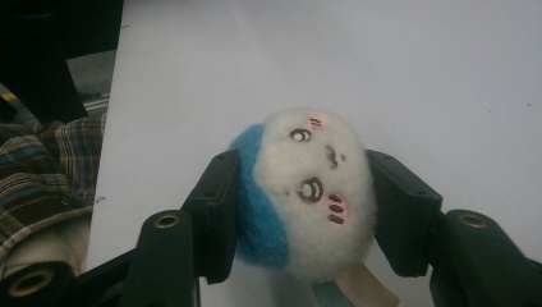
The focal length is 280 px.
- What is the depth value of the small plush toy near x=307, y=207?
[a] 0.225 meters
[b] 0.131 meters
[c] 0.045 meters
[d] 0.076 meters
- [d]
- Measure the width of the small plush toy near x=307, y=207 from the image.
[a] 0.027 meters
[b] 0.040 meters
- [b]
